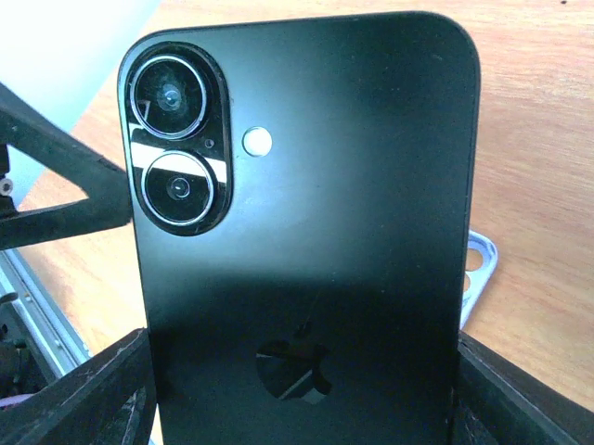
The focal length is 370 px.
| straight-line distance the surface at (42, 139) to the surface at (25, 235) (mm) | 36 |
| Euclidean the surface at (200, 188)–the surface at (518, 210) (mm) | 235 |
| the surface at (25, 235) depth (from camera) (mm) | 126 |
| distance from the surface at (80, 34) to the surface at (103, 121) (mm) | 175 |
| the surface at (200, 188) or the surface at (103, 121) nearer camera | surface at (200, 188) |
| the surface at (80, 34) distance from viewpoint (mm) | 577 |
